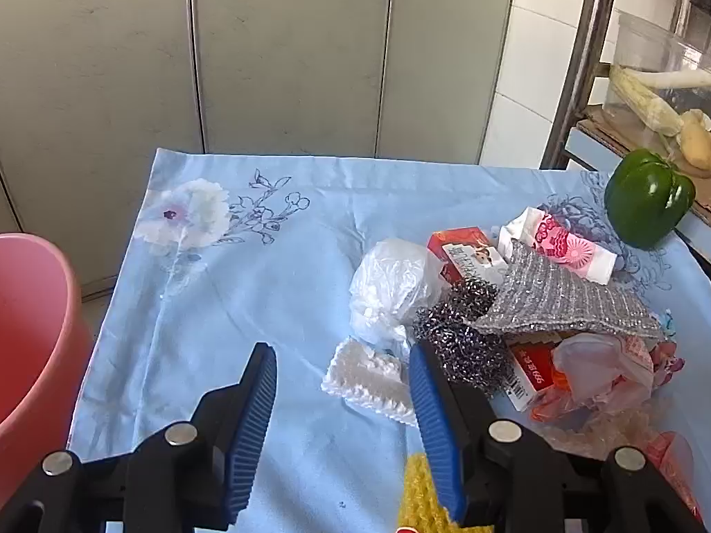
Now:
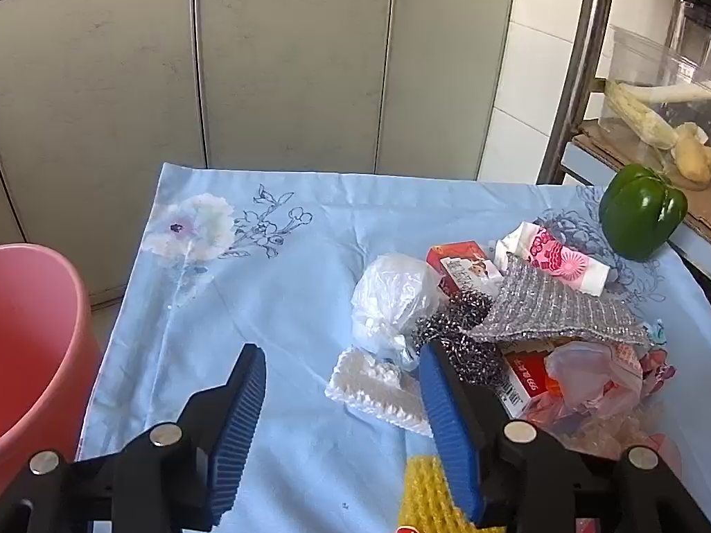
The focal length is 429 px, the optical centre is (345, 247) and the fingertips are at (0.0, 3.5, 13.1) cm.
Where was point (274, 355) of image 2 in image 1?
[276, 350]
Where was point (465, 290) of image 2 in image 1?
[468, 278]
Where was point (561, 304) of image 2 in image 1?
[569, 294]
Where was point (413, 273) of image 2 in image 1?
[413, 260]
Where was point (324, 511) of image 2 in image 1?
[320, 510]
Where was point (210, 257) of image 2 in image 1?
[204, 244]
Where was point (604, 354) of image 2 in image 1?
[614, 347]
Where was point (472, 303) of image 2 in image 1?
[476, 291]
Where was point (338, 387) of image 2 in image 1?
[335, 380]
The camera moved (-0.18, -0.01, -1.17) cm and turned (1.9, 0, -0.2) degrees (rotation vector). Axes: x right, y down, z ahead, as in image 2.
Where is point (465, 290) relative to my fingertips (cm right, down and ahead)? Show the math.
In image 1: (468, 278)
Lens distortion: small
Without the rotation = (468, 278) rotated by (-1.9, 0, 0.2) degrees = (468, 293)
Shift in x = 468 - 465 = 3 px, too small to triangulate
Estimated depth ~ 27.7 cm
Right of the camera ~ 8.0 cm
Down from the camera ~ 2.8 cm
Offset = (right, down, depth) - fingertips = (8.0, 2.8, 27.7) - (0.0, 3.5, 13.1) = (8.0, -0.7, 14.6) cm
Between the fingers? no
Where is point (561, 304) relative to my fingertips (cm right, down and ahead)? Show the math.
In image 1: (569, 294)
Lens distortion: too large to triangulate
Estimated depth ~ 20.8 cm
Right of the camera ~ 11.6 cm
Down from the camera ~ 3.1 cm
Offset = (right, down, depth) - fingertips = (11.6, 3.1, 20.8) - (0.0, 3.5, 13.1) = (11.6, -0.4, 7.7) cm
Between the fingers? no
